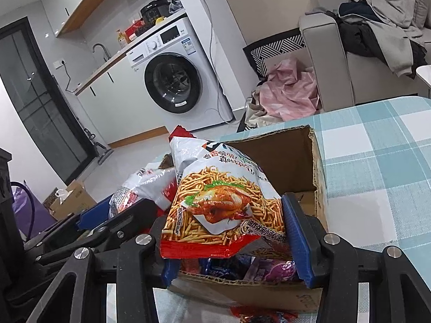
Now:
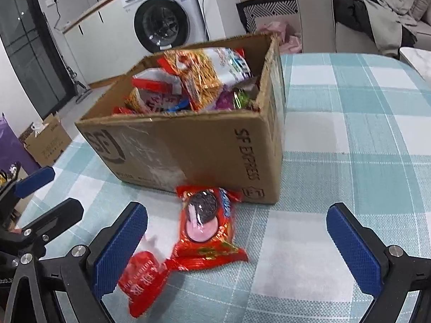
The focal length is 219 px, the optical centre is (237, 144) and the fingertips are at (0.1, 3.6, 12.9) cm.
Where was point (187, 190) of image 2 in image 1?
[243, 313]
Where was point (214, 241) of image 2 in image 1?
out of view
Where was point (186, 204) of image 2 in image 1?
out of view
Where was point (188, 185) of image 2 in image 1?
[243, 306]
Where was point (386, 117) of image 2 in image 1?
[428, 183]
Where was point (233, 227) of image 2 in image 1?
out of view
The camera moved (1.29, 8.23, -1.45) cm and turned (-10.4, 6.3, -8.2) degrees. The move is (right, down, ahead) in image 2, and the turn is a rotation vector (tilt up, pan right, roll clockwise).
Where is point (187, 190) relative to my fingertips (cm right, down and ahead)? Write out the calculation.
Same point in image 1: (243, 313)
Lens distortion: too large to triangulate
Depth ≈ 20.3 cm
Right of the camera ≈ -4.8 cm
Down from the camera ≈ 4.4 cm
Offset = (right, down, depth) - fingertips = (-4.8, 4.4, 20.3) - (0.1, 3.6, 12.9) = (-4.9, 0.8, 7.4) cm
If I closed now, would that point be between the fingertips? no
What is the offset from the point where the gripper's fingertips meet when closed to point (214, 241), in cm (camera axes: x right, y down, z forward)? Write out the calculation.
Same point in image 1: out of view, so can't triangulate
Depth ≈ 15.9 cm
Right of the camera ≈ -1.7 cm
Down from the camera ≈ 7.6 cm
Offset = (right, down, depth) - fingertips = (-1.7, 7.6, 15.9) - (0.1, 3.6, 12.9) = (-1.8, 4.0, 3.0) cm
If I closed now, would that point be between the fingertips? no
